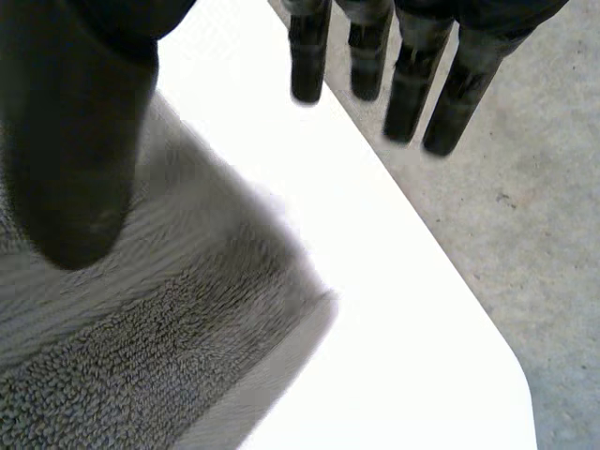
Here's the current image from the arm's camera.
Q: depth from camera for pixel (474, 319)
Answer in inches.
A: 18.9 inches.
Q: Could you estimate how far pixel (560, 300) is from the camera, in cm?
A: 48.7 centimeters.
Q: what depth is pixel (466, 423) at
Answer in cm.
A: 32.5 centimeters.
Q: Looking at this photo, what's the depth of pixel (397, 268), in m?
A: 0.384 meters.
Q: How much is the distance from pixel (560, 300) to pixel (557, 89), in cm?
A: 27.0 centimeters.
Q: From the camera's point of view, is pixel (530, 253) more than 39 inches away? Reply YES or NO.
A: NO.
